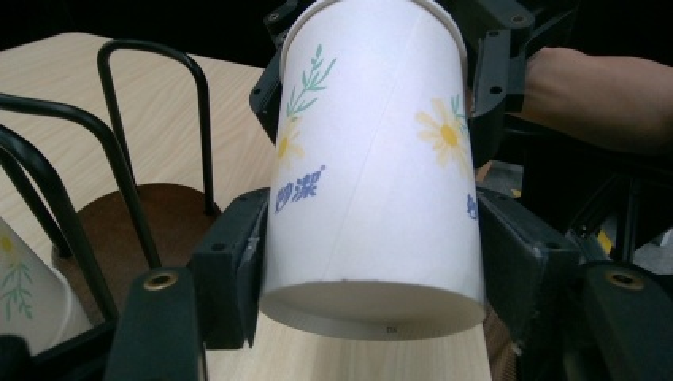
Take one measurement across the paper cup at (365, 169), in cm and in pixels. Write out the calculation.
True span: about 4.4 cm
Opposite edges: (276, 169), (472, 169)
Span in pixels = 472 - 276 = 196 px
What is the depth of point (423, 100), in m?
0.075
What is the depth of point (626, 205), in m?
1.170
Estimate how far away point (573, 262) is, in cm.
6.0
